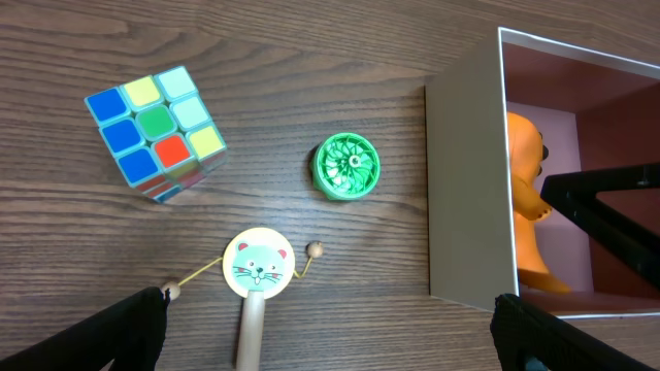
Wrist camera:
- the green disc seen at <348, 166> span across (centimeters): 5.3
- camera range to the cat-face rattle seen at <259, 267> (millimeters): 235
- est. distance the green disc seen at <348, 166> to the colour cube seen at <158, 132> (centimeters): 12.9
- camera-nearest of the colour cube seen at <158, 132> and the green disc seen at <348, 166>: colour cube
